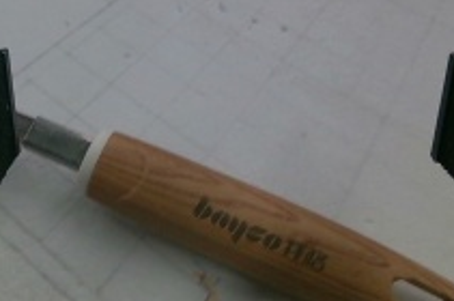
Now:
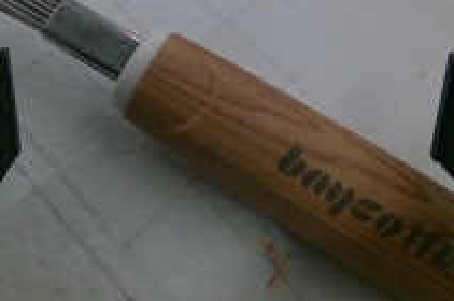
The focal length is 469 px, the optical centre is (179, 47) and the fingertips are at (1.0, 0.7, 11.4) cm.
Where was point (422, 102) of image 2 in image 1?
[305, 154]
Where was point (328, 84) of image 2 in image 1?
[235, 152]
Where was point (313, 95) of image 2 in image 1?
[224, 161]
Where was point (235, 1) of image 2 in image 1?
[162, 99]
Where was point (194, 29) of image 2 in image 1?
[133, 124]
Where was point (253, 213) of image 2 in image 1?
[189, 254]
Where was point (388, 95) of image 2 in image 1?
[279, 153]
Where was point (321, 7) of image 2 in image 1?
[226, 94]
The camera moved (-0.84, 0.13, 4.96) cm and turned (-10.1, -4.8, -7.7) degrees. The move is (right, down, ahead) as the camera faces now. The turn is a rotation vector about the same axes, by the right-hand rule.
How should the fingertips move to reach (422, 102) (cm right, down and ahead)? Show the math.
Match in image 1: (305, 154)
Lens distortion: small
Without the rotation = (305, 154) rotated by (10.1, 4.8, 7.7) degrees = (334, 90)
Disparity in x = 334 − 422 = -88 px
Pixels from centre = 334 − 179 = 155 px
Depth = (focal length × move right − pixels from centre × move ahead) ÷ disparity = (469 × (-0.84) − 155 × 4.96) ÷ (-88) = (-393.96 − 768.8) ÷ (-88) = -1162.76 ÷ (-88) = 13.2 cm
Right of the camera = (x − centre x) × depth ÷ focal length = (422 − 179) × 13.2 ÷ 469 = 6.8 cm
Down from the camera = (y − centre y) × depth ÷ focal length = (102 − 47) × 13.2 ÷ 469 = 1.5 cm
Offset = (right, down, depth) − fingertips = (6.8, 1.5, 13.2) − (1.0, 0.7, 11.4) = (5.8, 0.8, 1.8) cm
Between the fingers? no
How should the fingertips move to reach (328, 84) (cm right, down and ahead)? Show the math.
Match in image 1: (235, 152)
Lens distortion: small
Without the rotation = (235, 152) rotated by (10.1, 4.8, 7.7) degrees = (264, 78)
Disparity in x = 264 − 328 = -64 px
Pixels from centre = 264 − 179 = 85 px
Depth = (focal length × move right − pixels from centre × move ahead) ÷ disparity = (469 × (-0.84) − 85 × 4.96) ÷ (-64) = (-393.96 − 421.6) ÷ (-64) = -815.56 ÷ (-64) = 12.7 cm
Right of the camera = (x − centre x) × depth ÷ focal length = (328 − 179) × 12.7 ÷ 469 = 4.0 cm
Down from the camera = (y − centre y) × depth ÷ focal length = (84 − 47) × 12.7 ÷ 469 = 1.0 cm
Offset = (right, down, depth) − fingertips = (4.0, 1.0, 12.7) − (1.0, 0.7, 11.4) = (3.0, 0.3, 1.3) cm
Between the fingers? maybe
